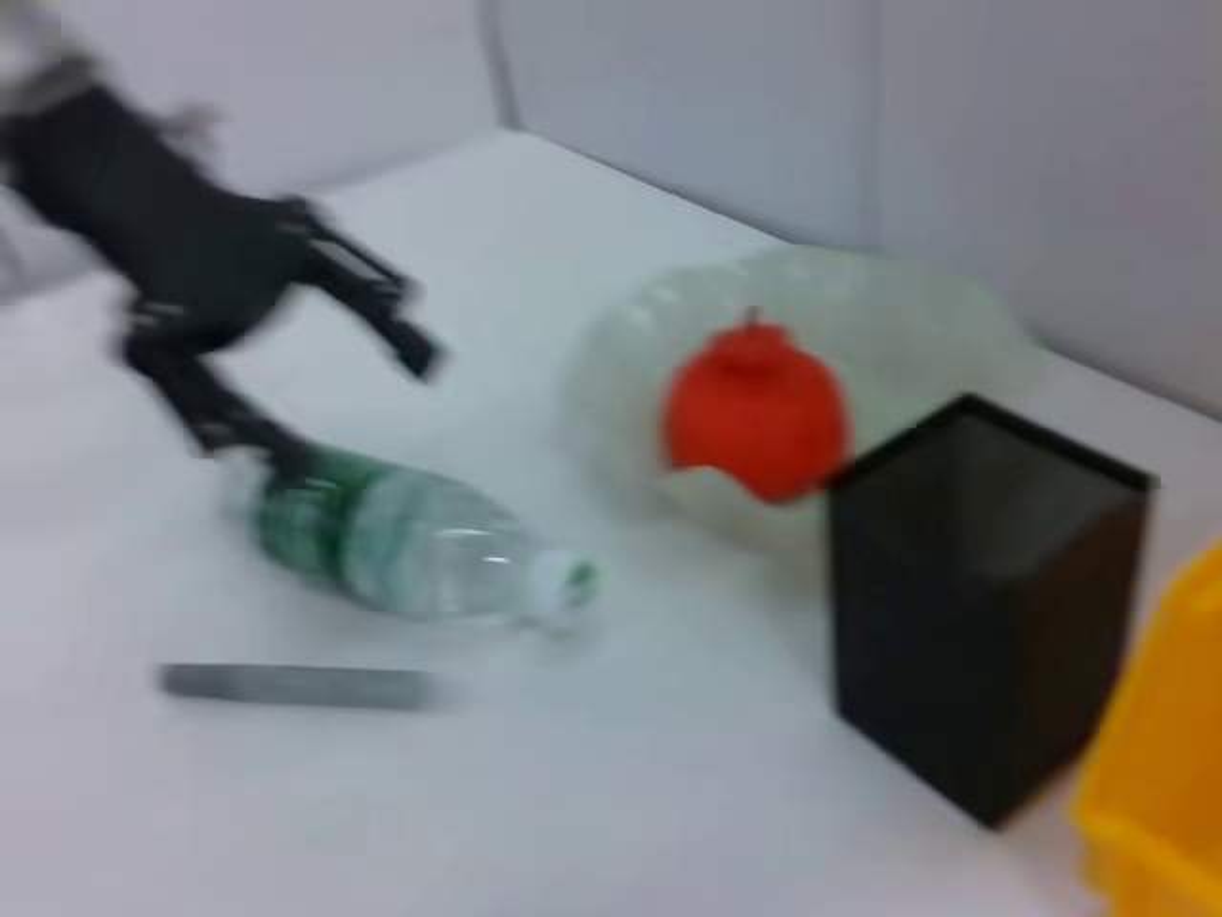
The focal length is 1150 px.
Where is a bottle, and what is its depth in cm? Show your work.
Location: (405, 539)
Edge pixels: (388, 612), (425, 471)
Span in pixels = √((425 - 388)² + (612 - 471)²) = 146 px
Actual span ≈ 6.1 cm
Distance from the camera = focal length × actual span / span in pixels = 1150 × 6.1 / 146 = 48.0 cm
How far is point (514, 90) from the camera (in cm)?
95.4
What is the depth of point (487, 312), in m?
0.723
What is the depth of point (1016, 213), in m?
0.596
